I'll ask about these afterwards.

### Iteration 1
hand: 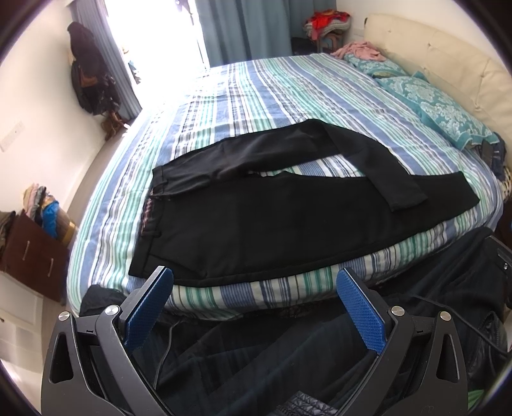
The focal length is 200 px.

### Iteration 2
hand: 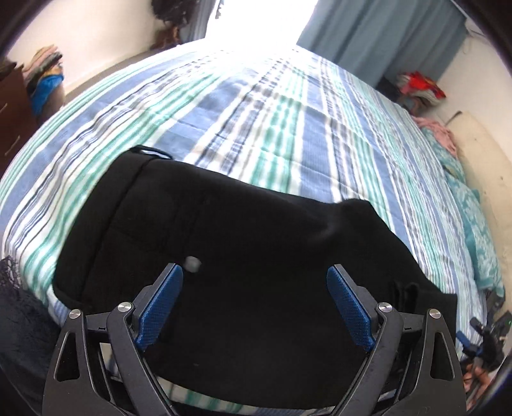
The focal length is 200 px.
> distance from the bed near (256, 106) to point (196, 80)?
My estimate is 6.1 inches.
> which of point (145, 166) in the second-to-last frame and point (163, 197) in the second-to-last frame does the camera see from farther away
The farther one is point (145, 166) in the second-to-last frame.
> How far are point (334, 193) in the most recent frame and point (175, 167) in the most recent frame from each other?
Roughly 8.9 inches in a straight line.
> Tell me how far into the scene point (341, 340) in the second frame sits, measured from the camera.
Depth: 5.9 inches.
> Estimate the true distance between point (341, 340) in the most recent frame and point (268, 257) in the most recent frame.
Just about 4.6 inches.
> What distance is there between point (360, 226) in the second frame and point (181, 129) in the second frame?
They're about 10.9 inches apart.
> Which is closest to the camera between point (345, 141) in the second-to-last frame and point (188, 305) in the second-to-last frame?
The closer one is point (188, 305) in the second-to-last frame.
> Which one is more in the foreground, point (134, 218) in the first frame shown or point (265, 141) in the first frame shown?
That's point (134, 218) in the first frame shown.
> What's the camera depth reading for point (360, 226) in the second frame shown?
It's 8.6 inches away.
